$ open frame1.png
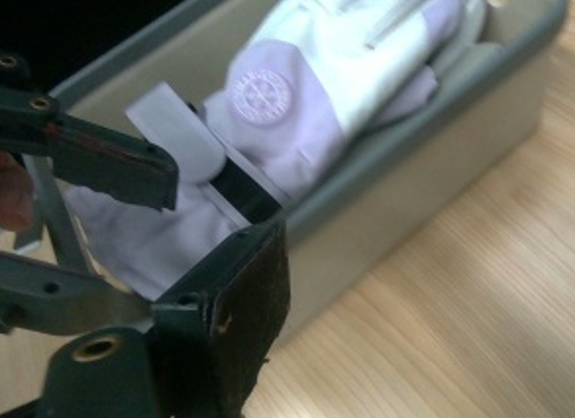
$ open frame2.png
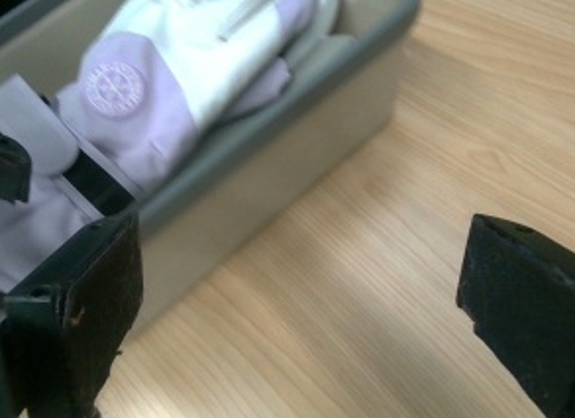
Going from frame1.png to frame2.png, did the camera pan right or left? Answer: right
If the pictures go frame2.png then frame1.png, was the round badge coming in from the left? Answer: yes
